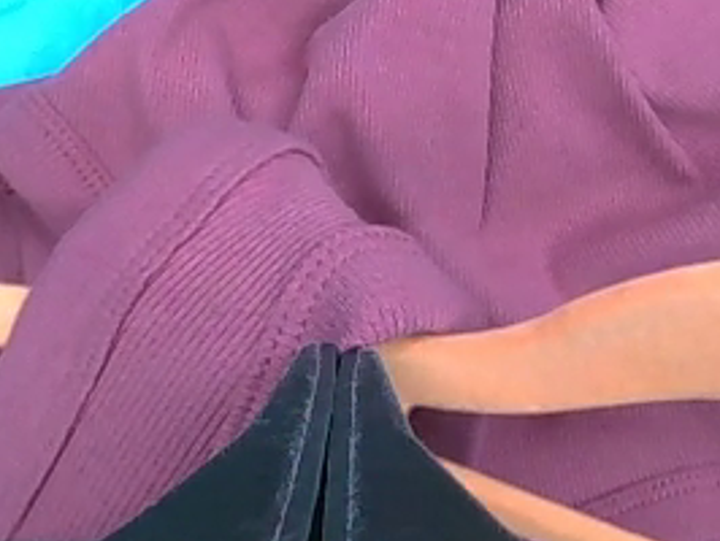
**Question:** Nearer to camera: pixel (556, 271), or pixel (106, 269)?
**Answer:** pixel (106, 269)

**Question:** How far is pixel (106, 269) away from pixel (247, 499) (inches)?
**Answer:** 3.1

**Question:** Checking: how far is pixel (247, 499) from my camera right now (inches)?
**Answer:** 3.6

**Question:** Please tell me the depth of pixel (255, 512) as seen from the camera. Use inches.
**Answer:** 3.5

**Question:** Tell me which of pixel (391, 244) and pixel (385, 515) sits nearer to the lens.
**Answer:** pixel (385, 515)

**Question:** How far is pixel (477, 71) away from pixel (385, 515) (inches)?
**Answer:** 7.3

